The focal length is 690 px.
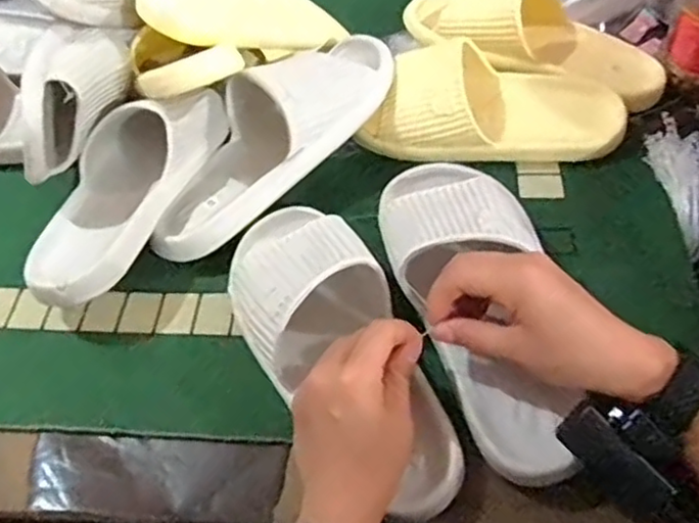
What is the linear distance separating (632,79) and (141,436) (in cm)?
55.5

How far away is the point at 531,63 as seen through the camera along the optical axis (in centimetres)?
65.2

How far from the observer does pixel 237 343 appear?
20.89 inches

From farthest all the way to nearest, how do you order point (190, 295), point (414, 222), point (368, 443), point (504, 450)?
point (190, 295), point (414, 222), point (504, 450), point (368, 443)

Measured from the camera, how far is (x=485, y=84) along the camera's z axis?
643mm

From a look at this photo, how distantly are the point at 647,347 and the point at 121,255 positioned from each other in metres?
0.388

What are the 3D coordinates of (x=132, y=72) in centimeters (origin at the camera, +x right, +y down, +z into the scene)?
(-19.2, -16.7, 60.6)

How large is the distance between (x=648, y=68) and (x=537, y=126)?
0.145 meters

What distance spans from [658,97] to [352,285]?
36.5cm

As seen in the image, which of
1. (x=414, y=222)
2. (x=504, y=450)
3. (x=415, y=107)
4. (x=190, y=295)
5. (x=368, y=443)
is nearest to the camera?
(x=368, y=443)

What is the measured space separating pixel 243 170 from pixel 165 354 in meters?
0.178

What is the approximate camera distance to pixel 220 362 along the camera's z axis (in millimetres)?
524

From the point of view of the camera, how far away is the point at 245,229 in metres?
0.572

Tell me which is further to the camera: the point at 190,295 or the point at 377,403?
the point at 190,295

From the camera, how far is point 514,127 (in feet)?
2.087

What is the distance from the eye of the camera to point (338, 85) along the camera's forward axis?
0.606 m

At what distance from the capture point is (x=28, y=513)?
461 millimetres

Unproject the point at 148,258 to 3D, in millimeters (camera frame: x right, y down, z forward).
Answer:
(-171, -2, 583)

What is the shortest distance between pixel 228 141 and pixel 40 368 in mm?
255

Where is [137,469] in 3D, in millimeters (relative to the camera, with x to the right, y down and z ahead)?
(-148, 145, 478)

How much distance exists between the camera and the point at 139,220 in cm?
56.7

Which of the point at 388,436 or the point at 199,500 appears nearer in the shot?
the point at 388,436

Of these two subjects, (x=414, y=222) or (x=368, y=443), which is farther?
(x=414, y=222)
